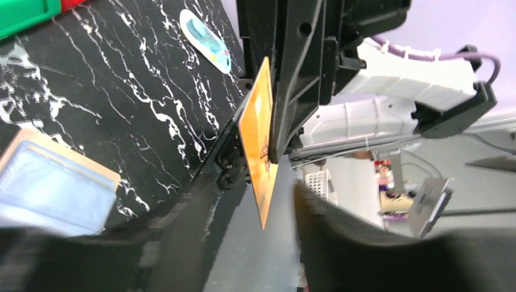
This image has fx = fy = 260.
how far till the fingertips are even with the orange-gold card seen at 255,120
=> 5 millimetres
